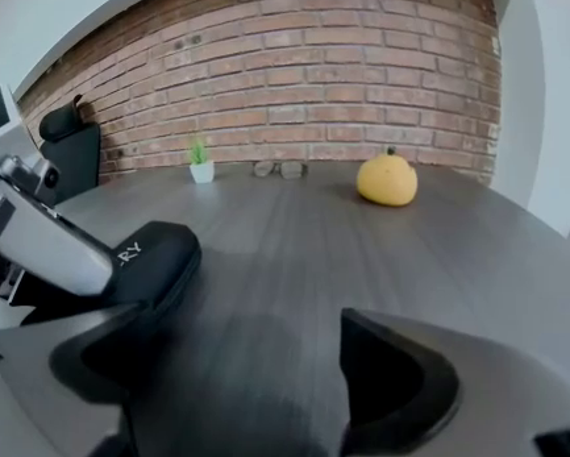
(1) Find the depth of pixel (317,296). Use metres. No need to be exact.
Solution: 0.16 m
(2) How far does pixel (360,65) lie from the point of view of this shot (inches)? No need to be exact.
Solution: 18 in
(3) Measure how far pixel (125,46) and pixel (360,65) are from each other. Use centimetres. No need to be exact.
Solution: 86 cm
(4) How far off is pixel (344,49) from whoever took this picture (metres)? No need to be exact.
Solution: 0.45 m
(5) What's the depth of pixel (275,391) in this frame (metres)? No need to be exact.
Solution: 0.10 m
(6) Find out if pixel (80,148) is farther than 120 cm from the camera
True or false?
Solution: false
